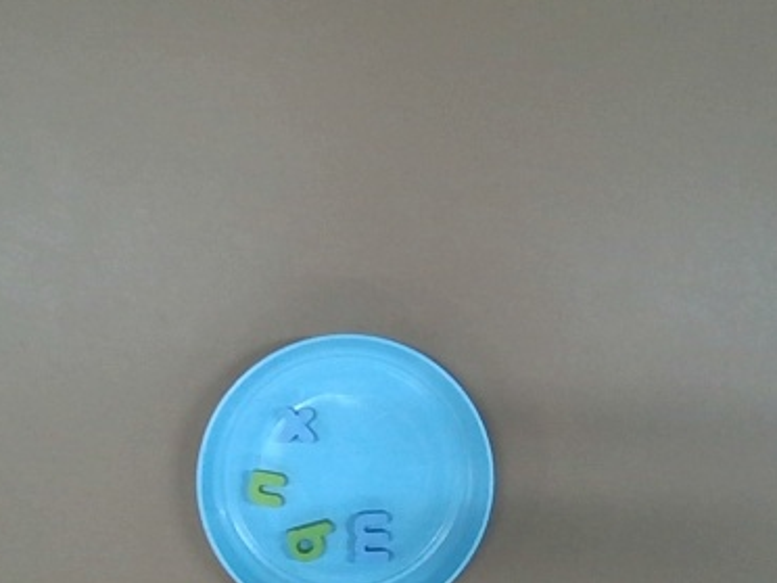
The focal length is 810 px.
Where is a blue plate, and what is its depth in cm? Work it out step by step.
Pixel: (345, 454)
Opposite edges: (197, 480), (491, 480)
Apparent size = 491 - 197 = 294 px
Physical size ~ 19.9 cm
Depth = focal length * physical size / apparent size = 810 * 19.9 / 294 = 54.8 cm
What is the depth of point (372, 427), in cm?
56.4
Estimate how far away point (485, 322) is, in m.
0.57
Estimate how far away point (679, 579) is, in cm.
59.6
